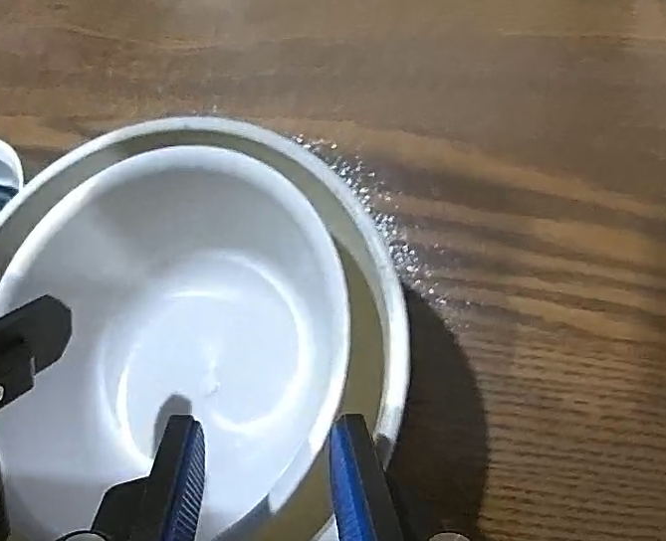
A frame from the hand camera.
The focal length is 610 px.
How much distance separates the camera from the white bowl at [176, 331] in inches? No need to be exact.
Answer: I'd estimate 7in.
Give an estimate of the distance between the white bowl at [176, 331] and the wider metal bowl at [380, 291]. Use inches. No need to be exact.
Answer: Just about 3in.
The wider metal bowl at [380, 291] closer than the point at [76, 319]? (yes/no)
Answer: Yes
Which sits closer to the camera, the point at [21, 247] or the point at [85, 135], in this frame?
Answer: the point at [21, 247]
does the point at [268, 322] sit further than 13in away from the lens
(yes/no)
Answer: No
Give me the depth of the point at [563, 19]. Use inches. No need to be exact.
Answer: It's about 9in away.
Report the depth value at the point at [485, 531]. Use inches. No need to be exact.
Answer: I'd estimate 7in.
Is the point at [72, 483] less than 10in from the camera? (yes/no)
Answer: Yes
